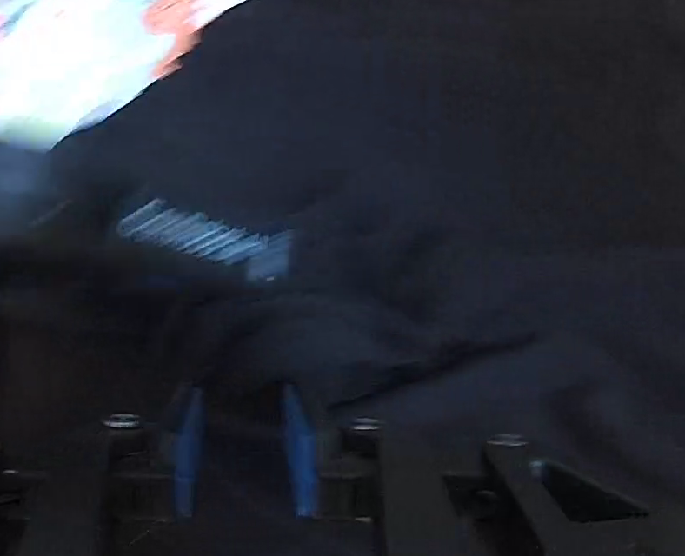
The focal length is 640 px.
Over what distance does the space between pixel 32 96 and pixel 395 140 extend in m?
0.361

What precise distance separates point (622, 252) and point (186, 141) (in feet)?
0.742

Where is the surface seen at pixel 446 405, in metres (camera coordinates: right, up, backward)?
(0.030, -0.036, -0.181)

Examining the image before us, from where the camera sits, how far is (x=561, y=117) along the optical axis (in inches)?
10.94

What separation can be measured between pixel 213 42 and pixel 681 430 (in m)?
0.350

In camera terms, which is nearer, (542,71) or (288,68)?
(542,71)

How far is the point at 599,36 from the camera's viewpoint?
31.3 centimetres

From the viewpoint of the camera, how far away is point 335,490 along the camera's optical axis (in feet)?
0.297

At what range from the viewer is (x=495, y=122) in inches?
11.26

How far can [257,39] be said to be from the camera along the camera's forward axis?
1.246 ft

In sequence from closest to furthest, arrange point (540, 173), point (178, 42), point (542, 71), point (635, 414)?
point (635, 414) → point (540, 173) → point (542, 71) → point (178, 42)

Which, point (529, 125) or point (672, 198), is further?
point (529, 125)

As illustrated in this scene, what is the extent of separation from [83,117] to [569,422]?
0.393 meters

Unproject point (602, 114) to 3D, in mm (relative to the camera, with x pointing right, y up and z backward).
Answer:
(121, 72, -273)

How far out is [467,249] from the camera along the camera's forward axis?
0.236 m

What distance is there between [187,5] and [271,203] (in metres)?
0.259

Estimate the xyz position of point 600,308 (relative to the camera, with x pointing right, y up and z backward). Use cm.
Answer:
(8.6, -1.1, -20.4)

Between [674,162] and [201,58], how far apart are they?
284 millimetres

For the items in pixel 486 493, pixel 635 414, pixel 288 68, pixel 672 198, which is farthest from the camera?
pixel 288 68

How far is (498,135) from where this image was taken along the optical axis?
280 mm

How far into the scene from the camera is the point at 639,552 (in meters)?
0.063

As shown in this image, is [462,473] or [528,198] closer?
[462,473]

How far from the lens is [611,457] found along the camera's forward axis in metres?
0.167
